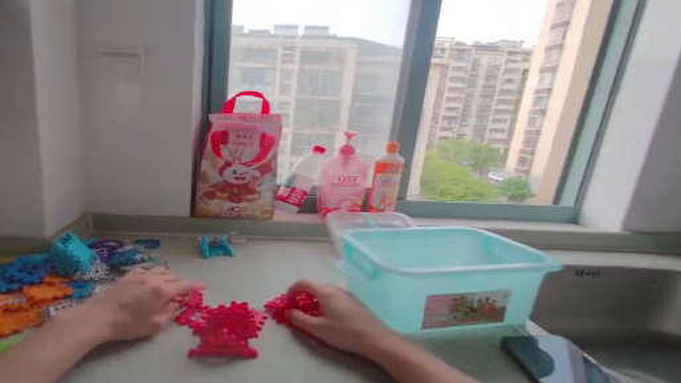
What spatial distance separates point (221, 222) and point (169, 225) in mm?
111

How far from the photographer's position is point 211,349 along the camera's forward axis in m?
0.435

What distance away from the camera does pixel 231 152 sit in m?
0.773

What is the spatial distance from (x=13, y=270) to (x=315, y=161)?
0.650 m

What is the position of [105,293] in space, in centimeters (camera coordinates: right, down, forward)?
(-27.6, 16.0, 44.3)

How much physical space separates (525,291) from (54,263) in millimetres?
657

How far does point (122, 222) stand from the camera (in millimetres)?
799

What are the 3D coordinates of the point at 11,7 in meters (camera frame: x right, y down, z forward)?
(-0.464, -0.348, 0.483)

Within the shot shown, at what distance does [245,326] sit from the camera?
1.513 ft

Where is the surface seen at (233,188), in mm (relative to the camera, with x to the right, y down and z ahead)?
(-217, -7, 804)

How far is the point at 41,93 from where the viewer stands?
0.544 metres

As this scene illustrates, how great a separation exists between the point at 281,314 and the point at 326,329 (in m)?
0.083

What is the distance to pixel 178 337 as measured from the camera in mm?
459

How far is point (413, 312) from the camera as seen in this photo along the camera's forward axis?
529 mm

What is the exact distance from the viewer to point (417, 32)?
905 mm

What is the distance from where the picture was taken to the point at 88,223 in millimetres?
774
